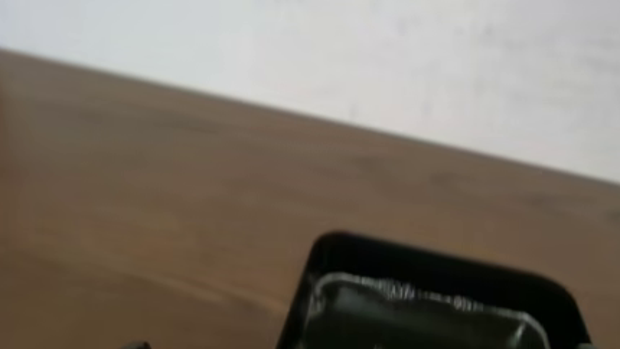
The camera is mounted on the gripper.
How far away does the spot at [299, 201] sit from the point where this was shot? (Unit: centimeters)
Looks like 44 centimeters.
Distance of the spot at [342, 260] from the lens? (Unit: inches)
It's 14 inches away.
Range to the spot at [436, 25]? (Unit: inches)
20 inches, roughly.
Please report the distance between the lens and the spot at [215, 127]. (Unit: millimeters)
The spot at [215, 127] sits about 556 millimeters away.
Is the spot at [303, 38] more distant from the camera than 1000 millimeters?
No
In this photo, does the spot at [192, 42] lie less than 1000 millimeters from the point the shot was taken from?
Yes
